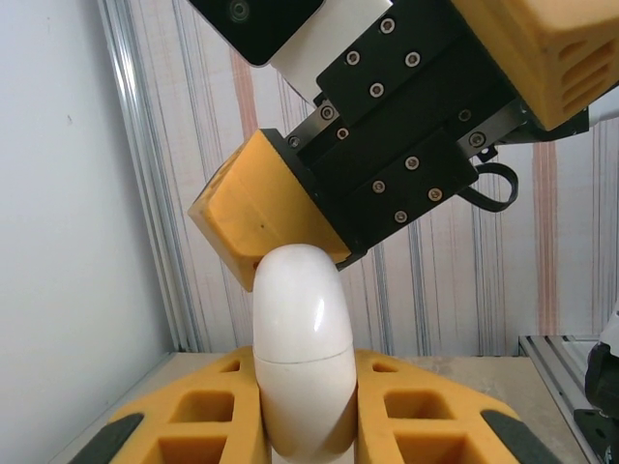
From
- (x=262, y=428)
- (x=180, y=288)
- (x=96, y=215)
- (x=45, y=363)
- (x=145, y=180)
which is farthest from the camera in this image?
(x=180, y=288)

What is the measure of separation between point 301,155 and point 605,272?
726mm

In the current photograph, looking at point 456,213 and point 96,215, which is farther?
point 96,215

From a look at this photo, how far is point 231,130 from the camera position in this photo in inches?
30.41

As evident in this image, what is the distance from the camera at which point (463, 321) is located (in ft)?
2.401

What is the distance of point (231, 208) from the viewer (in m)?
0.097

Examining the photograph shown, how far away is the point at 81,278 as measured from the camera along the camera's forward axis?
2.379ft

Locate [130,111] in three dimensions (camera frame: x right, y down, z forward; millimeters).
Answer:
(-371, -249, 792)

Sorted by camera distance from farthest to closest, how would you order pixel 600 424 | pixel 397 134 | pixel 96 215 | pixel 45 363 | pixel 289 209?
pixel 96 215, pixel 45 363, pixel 600 424, pixel 397 134, pixel 289 209

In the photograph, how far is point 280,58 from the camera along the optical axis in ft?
0.507

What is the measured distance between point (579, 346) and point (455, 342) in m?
0.206

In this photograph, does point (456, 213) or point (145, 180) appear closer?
point (456, 213)

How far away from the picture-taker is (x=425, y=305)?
2.446ft

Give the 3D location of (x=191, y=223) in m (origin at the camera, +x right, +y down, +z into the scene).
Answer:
(-0.253, -0.013, 0.839)

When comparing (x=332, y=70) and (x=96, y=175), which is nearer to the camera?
(x=332, y=70)

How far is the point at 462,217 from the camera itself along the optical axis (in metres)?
0.692

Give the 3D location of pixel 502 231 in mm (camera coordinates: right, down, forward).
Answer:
(357, 4, 680)

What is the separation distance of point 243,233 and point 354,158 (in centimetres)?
7.3

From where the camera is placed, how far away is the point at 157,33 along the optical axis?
765mm

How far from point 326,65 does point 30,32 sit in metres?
0.761

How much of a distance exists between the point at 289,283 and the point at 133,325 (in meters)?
0.892

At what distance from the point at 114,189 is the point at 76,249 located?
6.42 inches

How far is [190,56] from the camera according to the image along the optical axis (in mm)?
759
